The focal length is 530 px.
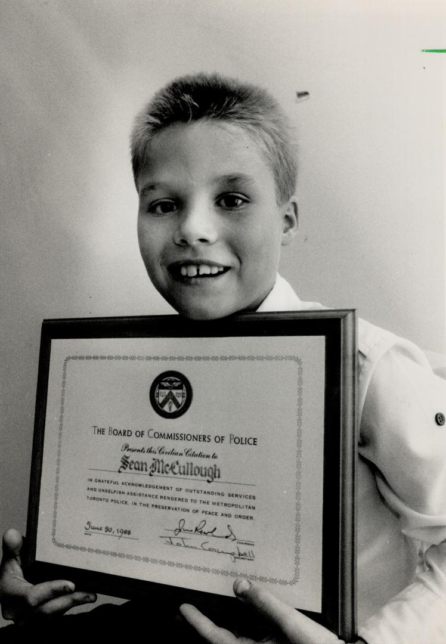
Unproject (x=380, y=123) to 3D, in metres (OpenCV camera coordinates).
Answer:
(0.15, -0.19, 0.52)

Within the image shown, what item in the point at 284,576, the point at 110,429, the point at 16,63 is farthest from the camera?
the point at 16,63

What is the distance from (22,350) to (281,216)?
0.40 metres

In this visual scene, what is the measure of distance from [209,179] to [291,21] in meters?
0.20

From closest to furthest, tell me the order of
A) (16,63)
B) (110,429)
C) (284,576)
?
(284,576) < (110,429) < (16,63)

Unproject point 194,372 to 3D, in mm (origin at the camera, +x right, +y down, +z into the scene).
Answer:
(-28, 49, 516)

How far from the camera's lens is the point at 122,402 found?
55 cm

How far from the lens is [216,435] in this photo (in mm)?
497

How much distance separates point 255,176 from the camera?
0.53 m

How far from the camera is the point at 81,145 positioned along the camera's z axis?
664mm

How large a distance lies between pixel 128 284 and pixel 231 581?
0.36m

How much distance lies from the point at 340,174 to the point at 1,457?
1.83 feet

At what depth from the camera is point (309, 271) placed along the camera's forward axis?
1.88ft

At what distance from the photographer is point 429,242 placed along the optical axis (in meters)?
0.51

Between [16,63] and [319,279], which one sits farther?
[16,63]

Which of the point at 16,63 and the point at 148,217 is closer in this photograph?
the point at 148,217

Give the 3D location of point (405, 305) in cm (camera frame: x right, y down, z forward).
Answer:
(18, -2, 52)

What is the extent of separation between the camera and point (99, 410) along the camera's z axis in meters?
0.56

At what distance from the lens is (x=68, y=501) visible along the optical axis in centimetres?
57

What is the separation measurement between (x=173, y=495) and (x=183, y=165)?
1.06ft

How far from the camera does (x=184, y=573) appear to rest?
1.63 feet

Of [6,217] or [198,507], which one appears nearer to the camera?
[198,507]

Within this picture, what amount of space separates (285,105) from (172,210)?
0.54 feet
